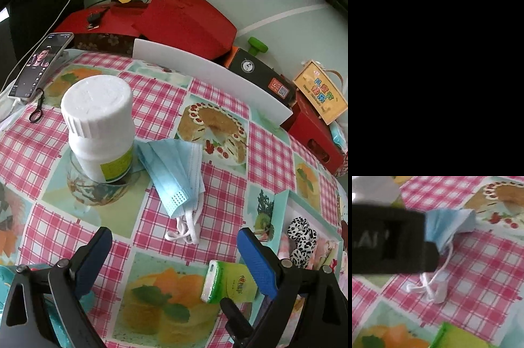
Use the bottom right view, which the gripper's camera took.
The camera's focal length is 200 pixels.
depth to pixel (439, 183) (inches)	12.3
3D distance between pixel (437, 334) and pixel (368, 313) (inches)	3.5
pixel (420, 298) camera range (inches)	7.6
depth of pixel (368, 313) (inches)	7.7
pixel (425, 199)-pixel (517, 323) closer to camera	pixel (517, 323)
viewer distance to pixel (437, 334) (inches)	5.6
